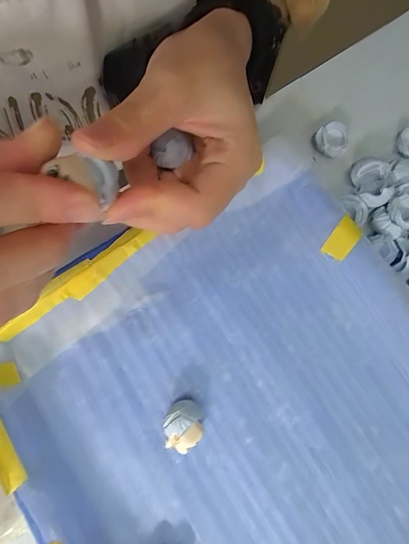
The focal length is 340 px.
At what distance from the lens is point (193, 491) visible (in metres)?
0.205

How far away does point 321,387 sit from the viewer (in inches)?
8.56

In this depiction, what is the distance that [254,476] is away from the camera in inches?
8.11

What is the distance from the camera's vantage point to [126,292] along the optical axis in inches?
8.85

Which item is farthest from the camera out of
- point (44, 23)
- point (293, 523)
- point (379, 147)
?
point (379, 147)

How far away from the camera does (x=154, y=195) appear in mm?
134

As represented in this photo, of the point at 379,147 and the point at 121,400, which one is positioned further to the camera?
the point at 379,147

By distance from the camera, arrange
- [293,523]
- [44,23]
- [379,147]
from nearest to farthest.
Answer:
[44,23], [293,523], [379,147]

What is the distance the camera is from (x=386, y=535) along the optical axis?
7.99 inches

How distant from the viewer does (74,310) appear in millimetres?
214

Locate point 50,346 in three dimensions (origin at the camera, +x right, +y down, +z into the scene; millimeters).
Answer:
(-103, 49, 224)

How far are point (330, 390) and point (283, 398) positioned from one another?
0.031 metres

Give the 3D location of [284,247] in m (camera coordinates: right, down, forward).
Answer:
(0.055, -0.017, 0.232)

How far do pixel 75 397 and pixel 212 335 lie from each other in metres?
0.097

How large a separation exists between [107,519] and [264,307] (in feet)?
0.540

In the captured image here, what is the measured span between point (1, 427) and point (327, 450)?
0.639 feet

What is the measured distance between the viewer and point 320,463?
0.208 m

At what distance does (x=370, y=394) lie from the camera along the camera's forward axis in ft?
0.704

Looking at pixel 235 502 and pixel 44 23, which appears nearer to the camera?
pixel 44 23

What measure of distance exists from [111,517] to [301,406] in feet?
0.447

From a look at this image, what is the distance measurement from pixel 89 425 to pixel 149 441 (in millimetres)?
40

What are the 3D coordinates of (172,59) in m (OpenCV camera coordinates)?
(-0.013, -0.090, 0.142)

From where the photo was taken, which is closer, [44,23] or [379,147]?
[44,23]
